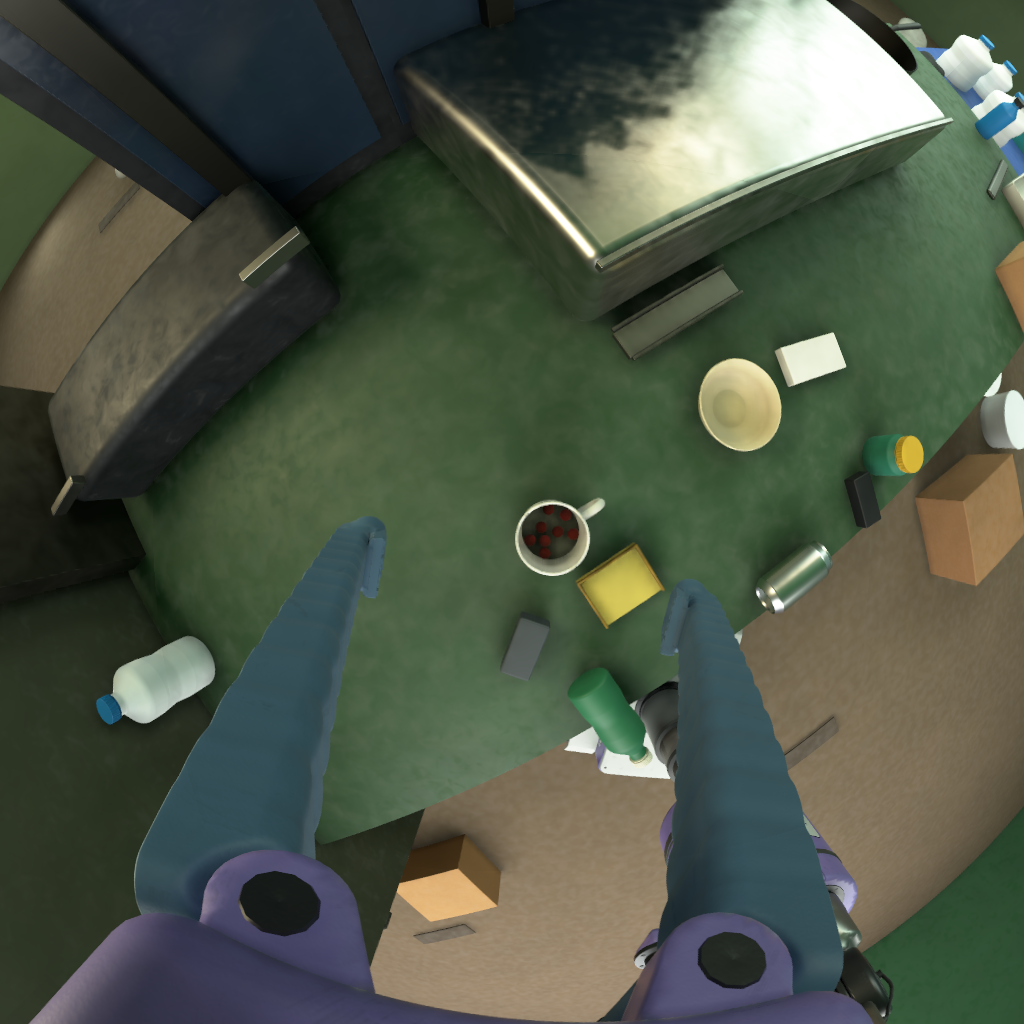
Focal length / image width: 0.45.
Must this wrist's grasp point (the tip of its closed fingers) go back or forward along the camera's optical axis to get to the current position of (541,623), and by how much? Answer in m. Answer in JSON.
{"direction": "forward", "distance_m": 0.318}

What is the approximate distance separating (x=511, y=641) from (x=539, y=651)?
42 mm

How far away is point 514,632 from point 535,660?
0.166 feet

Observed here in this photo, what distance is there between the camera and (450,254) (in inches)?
24.24

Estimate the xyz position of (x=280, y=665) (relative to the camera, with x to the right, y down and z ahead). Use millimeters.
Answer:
(-54, 36, 94)

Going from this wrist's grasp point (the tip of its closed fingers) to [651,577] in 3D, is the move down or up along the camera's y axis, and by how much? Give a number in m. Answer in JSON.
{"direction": "down", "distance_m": 0.045}

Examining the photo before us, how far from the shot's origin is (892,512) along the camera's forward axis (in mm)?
1433

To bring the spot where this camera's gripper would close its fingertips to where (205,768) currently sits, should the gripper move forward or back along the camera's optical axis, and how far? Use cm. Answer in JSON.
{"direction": "back", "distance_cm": 24.6}

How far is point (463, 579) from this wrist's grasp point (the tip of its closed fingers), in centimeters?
36.3

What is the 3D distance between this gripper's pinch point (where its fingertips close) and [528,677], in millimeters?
373

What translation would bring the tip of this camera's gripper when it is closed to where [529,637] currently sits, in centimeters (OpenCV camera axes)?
(1.5, 12.6, 31.7)

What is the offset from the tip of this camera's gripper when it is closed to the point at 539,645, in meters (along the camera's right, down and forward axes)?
(0.029, 0.138, 0.317)

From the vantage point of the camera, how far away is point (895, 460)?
0.521m

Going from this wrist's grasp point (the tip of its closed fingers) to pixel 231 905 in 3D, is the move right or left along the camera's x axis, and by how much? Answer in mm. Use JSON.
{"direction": "left", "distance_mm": 39}

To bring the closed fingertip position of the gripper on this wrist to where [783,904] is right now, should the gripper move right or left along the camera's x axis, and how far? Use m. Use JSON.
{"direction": "right", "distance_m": 0.031}

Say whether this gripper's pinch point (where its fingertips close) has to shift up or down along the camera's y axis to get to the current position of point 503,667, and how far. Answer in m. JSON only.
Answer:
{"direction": "down", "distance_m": 0.172}

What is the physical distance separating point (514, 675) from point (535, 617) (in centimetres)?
8.9

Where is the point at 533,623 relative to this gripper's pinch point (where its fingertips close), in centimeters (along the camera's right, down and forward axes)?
(2.0, 10.6, 31.6)

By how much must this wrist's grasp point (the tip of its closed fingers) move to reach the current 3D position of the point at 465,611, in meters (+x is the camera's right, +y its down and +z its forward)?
(-0.077, 0.097, 0.354)

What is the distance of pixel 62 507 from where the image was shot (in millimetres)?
475
